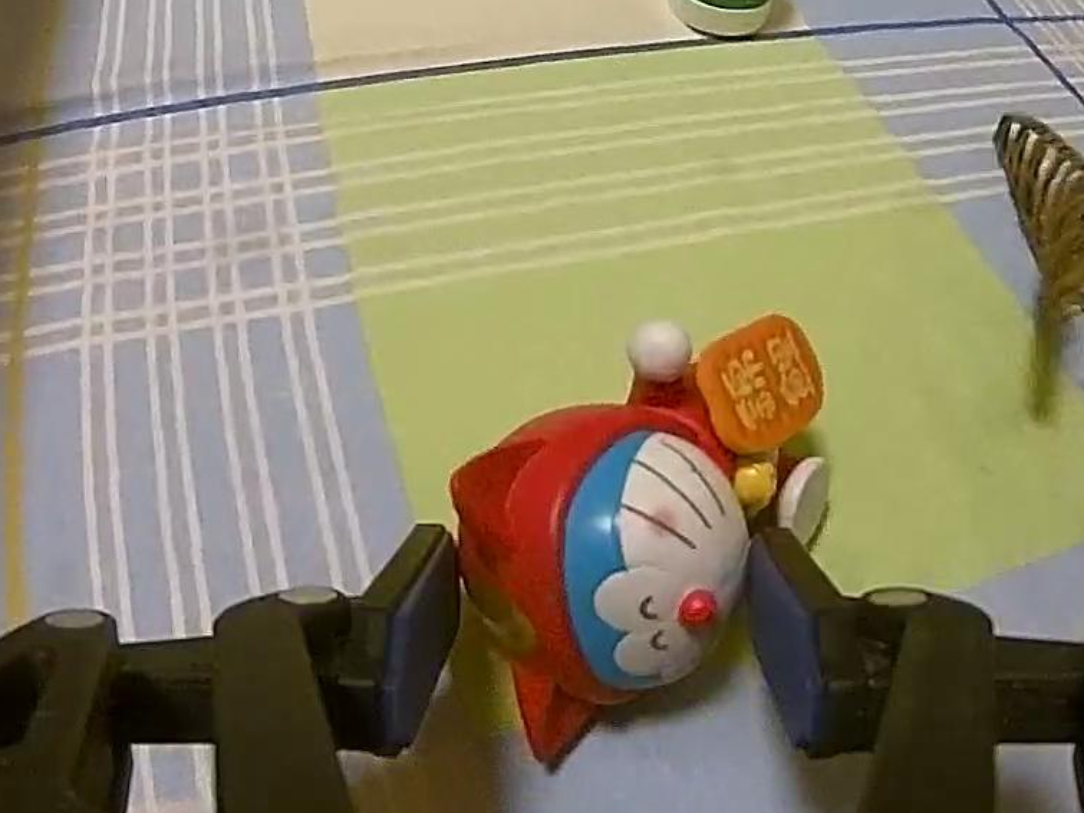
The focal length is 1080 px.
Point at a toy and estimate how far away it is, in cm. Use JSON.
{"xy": [600, 519], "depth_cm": 13.7}
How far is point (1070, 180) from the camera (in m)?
0.260
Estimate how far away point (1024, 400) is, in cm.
22.4
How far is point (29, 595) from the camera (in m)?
0.166
